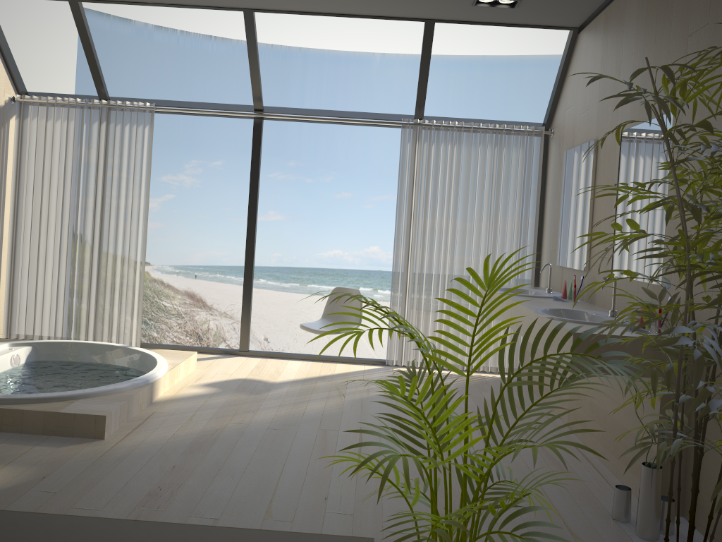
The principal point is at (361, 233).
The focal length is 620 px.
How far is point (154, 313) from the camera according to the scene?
1471 cm

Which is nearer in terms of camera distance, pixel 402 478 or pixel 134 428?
pixel 402 478

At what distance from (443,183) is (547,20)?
1478mm

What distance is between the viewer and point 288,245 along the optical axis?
15.6 meters

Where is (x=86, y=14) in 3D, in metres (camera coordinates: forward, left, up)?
(13.60, 5.98, 4.77)

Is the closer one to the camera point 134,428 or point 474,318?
point 134,428

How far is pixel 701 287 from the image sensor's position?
2707 millimetres

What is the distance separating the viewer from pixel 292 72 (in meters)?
15.5

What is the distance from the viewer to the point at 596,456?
342 cm

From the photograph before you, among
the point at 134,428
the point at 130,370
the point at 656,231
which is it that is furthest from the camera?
the point at 130,370

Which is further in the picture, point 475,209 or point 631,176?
point 475,209

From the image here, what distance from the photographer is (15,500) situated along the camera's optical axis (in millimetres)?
2488

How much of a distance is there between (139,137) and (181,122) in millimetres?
10011

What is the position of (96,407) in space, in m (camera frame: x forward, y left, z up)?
(3.32, 1.41, -0.93)

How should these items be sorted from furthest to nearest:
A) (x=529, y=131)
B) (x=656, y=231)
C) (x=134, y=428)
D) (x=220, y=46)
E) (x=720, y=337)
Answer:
(x=220, y=46) → (x=529, y=131) → (x=134, y=428) → (x=656, y=231) → (x=720, y=337)

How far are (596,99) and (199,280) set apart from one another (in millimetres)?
12407

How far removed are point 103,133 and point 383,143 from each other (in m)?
10.7

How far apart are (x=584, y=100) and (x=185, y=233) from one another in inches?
475

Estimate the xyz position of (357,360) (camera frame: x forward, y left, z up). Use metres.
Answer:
(5.35, 0.03, -1.09)

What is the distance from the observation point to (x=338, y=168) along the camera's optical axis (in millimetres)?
15632

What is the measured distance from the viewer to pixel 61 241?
208 inches

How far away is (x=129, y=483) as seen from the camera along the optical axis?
2.71 meters

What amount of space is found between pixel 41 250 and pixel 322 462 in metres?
3.50
